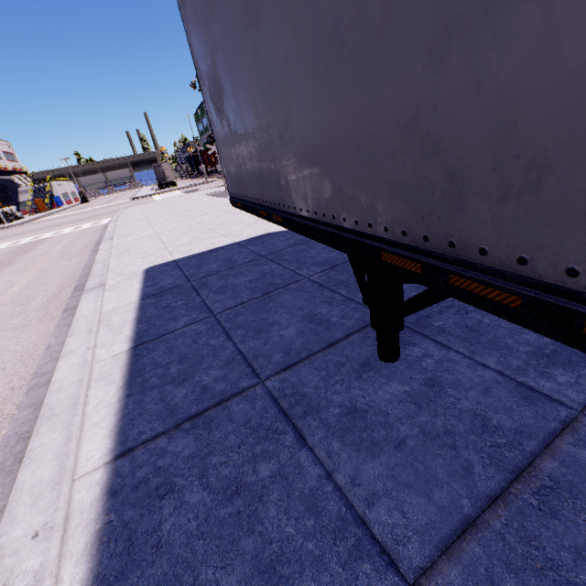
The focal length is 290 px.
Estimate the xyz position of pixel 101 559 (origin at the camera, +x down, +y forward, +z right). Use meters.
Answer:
(1.21, 1.33, -0.87)

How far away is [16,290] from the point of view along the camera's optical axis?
6996 millimetres

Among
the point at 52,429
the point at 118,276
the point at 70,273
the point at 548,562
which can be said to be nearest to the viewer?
the point at 548,562

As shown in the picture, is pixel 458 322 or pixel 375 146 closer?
pixel 375 146

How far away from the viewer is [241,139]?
3.01 m

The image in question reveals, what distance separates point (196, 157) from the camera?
6988cm

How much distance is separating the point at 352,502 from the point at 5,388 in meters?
3.96

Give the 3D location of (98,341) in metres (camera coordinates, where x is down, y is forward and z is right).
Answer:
(0.54, 3.28, -2.18)

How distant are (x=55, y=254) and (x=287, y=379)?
12.3 m

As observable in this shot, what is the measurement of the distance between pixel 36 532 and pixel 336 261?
3637mm

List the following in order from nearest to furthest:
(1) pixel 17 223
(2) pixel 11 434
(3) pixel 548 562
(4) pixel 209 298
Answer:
(3) pixel 548 562, (2) pixel 11 434, (4) pixel 209 298, (1) pixel 17 223

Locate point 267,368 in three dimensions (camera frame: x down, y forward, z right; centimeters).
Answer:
(60, 231, -20)

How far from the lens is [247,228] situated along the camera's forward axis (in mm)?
7172

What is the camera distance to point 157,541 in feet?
4.45

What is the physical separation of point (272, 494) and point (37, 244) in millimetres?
18103

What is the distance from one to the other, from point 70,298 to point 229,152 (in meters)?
4.25

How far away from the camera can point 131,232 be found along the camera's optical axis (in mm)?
10219

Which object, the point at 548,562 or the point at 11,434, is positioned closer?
the point at 548,562

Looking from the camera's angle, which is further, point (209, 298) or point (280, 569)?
point (209, 298)

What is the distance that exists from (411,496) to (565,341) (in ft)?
3.18

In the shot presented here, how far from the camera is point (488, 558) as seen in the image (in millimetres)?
1097

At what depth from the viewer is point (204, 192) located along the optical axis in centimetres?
2062

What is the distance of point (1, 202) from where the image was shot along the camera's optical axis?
175 feet
